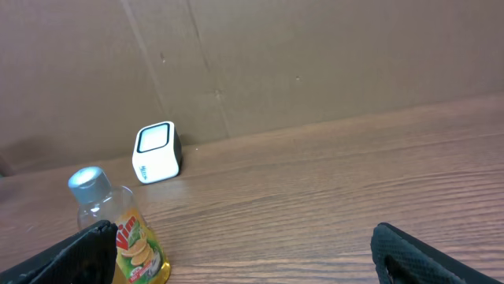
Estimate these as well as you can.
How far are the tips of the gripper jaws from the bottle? 218 millimeters.
